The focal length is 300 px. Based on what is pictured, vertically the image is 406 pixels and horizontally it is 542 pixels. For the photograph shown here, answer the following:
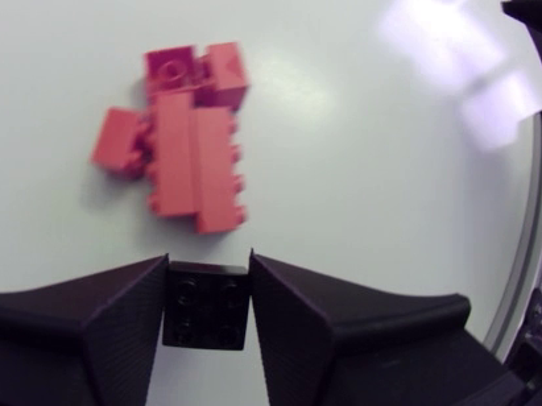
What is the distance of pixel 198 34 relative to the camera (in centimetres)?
18.3

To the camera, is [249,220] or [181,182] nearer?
[181,182]

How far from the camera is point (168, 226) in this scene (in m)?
0.164

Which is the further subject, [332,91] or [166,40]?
[332,91]

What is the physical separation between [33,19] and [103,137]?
0.513 ft

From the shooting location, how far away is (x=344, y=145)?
20.0 centimetres

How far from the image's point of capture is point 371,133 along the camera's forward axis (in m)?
0.208

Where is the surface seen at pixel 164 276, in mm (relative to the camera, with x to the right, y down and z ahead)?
(-36, 26, 97)

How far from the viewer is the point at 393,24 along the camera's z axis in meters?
0.238

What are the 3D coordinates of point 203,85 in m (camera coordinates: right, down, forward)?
(-0.035, -0.065, 0.153)

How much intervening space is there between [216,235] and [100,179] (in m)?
0.077

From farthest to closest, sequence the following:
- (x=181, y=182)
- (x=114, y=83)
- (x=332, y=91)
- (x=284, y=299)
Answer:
(x=332, y=91) → (x=114, y=83) → (x=181, y=182) → (x=284, y=299)

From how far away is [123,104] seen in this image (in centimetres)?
16.4

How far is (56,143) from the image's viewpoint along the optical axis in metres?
0.149

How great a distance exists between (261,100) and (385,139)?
0.320 ft

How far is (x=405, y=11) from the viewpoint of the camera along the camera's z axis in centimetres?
24.9

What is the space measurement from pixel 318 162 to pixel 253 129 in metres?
0.047

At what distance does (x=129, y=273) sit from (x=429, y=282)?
0.218 m

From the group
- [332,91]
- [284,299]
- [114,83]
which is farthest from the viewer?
[332,91]

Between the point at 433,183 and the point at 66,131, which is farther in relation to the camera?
the point at 433,183

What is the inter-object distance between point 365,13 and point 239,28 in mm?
129

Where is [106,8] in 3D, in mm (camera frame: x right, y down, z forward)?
(-119, -150, 168)

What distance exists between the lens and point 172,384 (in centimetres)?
15.2
